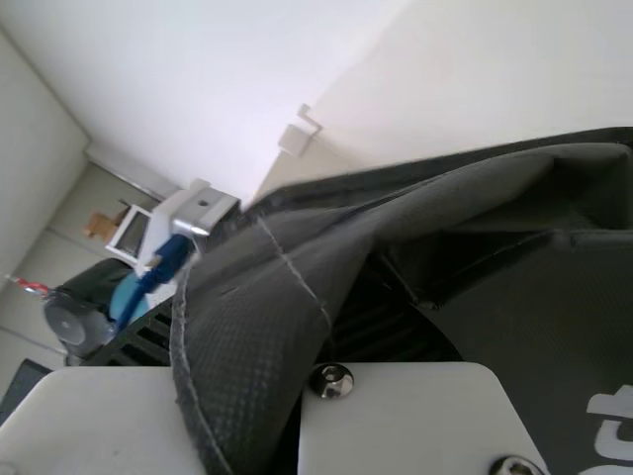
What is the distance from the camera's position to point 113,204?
303.8 centimetres

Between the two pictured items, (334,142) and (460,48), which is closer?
(460,48)

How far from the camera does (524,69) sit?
1.655ft

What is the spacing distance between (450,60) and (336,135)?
0.391m

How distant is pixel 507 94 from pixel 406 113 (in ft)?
0.683

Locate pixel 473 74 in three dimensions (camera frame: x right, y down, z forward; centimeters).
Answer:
(22.8, -23.7, 56.3)

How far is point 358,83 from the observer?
0.747 m

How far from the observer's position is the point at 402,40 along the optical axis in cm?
61.3

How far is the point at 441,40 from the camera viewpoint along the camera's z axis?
560 mm

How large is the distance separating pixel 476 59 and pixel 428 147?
0.250m

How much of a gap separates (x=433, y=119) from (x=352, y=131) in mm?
229

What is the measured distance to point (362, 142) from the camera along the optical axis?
0.901m

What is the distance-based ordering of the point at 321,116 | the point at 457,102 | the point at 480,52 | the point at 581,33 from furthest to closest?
1. the point at 321,116
2. the point at 457,102
3. the point at 480,52
4. the point at 581,33

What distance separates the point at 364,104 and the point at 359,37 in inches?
5.86

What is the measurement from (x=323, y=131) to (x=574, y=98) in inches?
22.33

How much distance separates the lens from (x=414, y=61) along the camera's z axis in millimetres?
625

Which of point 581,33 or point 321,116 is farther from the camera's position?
point 321,116

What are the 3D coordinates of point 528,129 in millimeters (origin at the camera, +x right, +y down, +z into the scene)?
(325, -165, 592)

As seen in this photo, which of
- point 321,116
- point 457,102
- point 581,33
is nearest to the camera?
point 581,33

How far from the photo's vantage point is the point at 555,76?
488mm

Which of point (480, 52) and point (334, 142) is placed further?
point (334, 142)

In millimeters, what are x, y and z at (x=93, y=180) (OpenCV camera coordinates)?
(-1749, -441, 3015)

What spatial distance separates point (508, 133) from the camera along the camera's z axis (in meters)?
0.621
